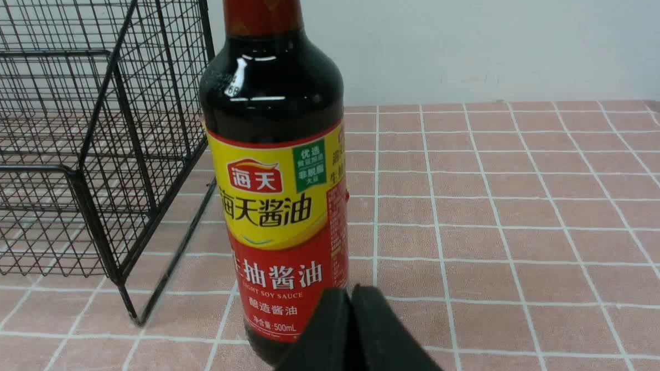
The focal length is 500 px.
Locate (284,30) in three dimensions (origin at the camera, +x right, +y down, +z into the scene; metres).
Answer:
(-0.019, -0.064, 0.209)

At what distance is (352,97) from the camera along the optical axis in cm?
64.4

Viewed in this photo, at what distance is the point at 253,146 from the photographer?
0.721 ft

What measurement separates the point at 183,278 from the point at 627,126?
1.643 feet

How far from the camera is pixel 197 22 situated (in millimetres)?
529

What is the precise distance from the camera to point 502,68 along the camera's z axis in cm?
60.8

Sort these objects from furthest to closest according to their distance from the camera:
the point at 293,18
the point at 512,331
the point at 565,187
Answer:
the point at 565,187, the point at 512,331, the point at 293,18

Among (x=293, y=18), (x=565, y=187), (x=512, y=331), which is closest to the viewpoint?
(x=293, y=18)

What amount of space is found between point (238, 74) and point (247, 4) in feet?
0.094

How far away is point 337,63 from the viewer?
0.620 metres

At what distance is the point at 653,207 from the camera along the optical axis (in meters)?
0.447

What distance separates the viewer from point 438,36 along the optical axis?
0.590m

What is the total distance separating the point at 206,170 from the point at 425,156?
0.771ft

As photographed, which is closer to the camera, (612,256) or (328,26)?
(612,256)

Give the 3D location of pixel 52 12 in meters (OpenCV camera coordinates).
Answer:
(-0.321, -0.200, 0.590)

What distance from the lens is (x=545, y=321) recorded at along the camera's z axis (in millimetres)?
349

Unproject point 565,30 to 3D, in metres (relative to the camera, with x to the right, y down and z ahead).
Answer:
(0.268, -0.177, 0.576)

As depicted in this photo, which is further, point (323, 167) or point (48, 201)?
point (48, 201)

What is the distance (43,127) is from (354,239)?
416 mm

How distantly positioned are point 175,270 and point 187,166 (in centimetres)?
9.1

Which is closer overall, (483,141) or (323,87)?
(323,87)

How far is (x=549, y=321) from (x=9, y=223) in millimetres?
473

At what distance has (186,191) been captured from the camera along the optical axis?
19.97 inches
